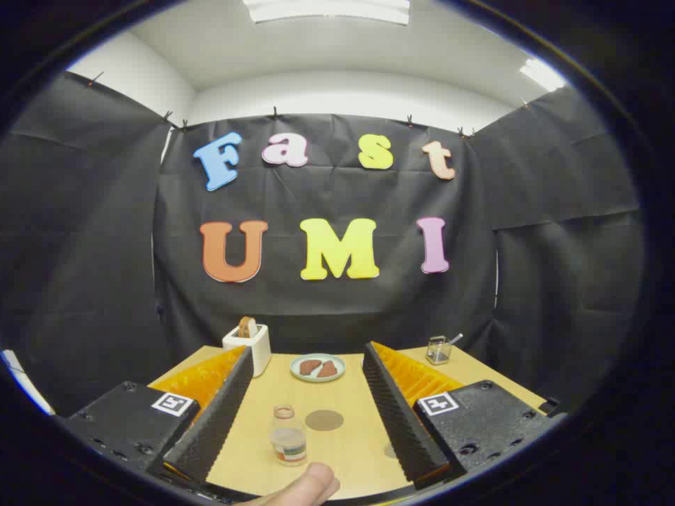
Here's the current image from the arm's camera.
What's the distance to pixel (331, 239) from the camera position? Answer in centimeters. Estimated at 101.0 centimeters.
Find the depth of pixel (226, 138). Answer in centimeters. Estimated at 102.3 centimeters.
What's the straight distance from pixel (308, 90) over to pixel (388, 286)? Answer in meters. That's roughly 1.492 meters.
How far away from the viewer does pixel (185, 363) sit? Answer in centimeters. Roughly 63.4 centimeters.
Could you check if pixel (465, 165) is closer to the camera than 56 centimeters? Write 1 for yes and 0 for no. 0
